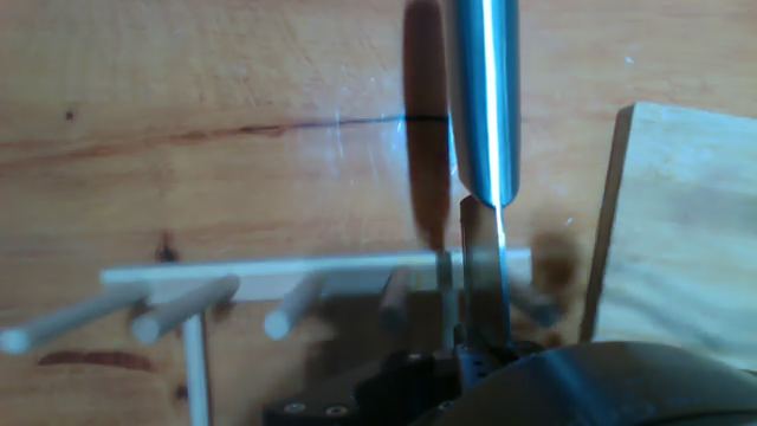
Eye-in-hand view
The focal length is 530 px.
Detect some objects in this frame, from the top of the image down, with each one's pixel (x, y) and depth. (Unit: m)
- wooden cutting board: [680, 269], 0.270 m
- white dish rack: [180, 292], 0.286 m

